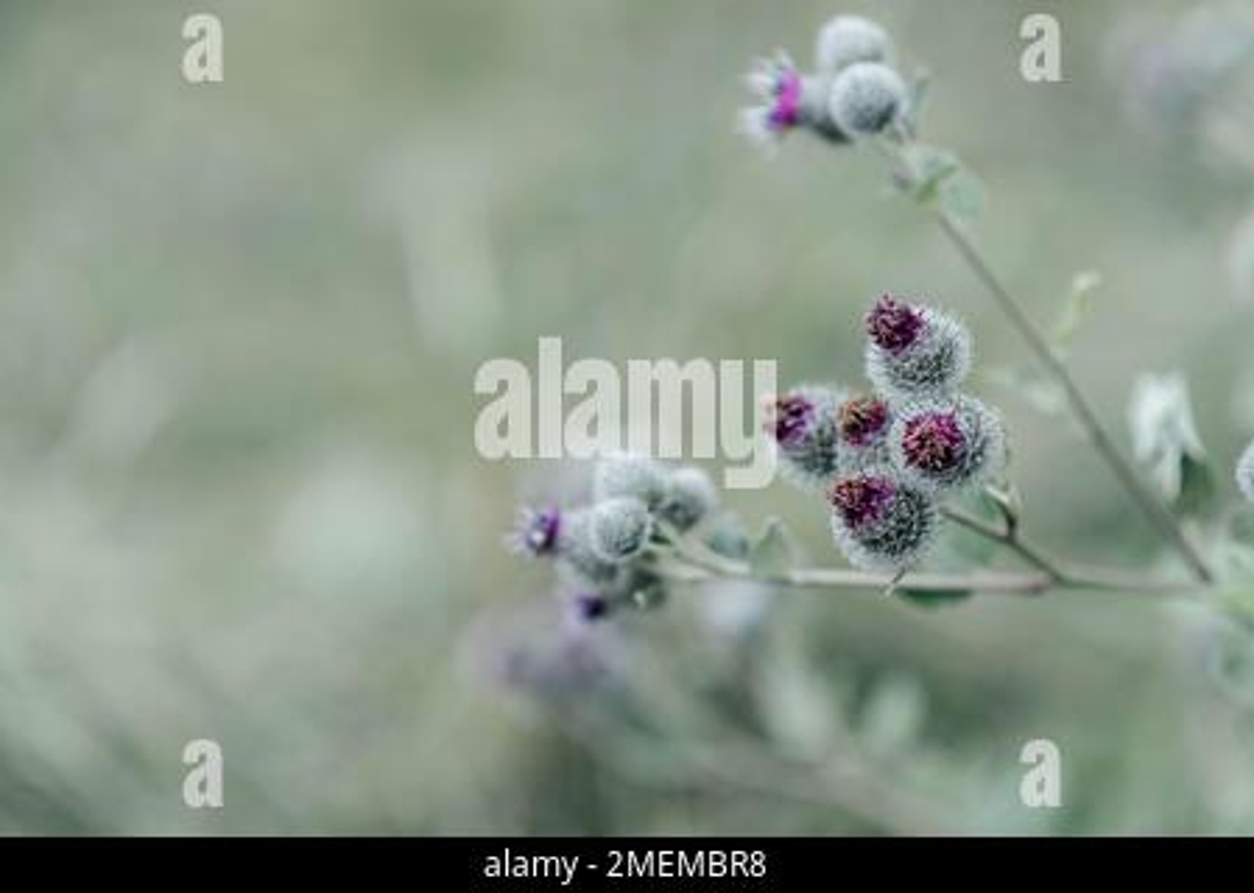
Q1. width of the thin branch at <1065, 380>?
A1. 3 mm

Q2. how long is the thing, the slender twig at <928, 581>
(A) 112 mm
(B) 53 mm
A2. A

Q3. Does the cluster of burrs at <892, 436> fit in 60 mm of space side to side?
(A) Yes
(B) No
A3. A

